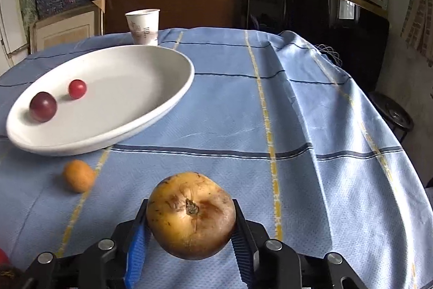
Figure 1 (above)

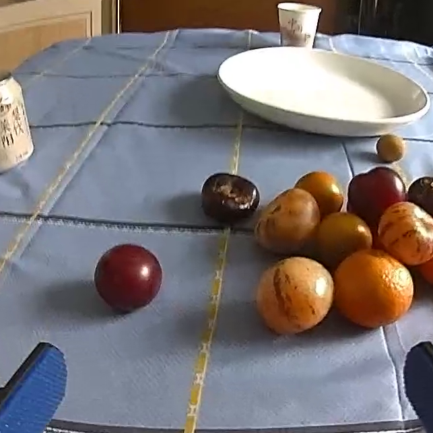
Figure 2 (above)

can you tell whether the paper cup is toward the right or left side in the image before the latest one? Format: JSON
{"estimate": "left"}

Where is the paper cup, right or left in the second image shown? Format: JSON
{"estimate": "right"}

